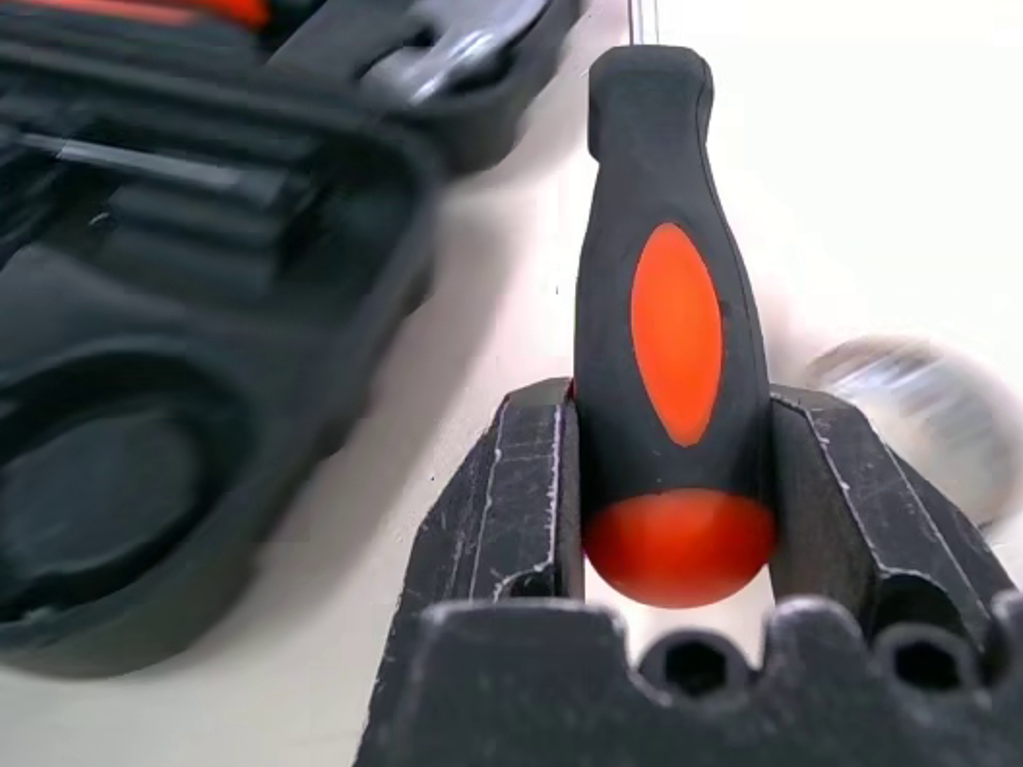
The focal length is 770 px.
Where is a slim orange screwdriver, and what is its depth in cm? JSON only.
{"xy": [669, 368], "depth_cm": 9.0}
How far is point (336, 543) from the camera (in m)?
0.155
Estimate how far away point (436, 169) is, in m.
0.184
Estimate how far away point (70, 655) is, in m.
0.114
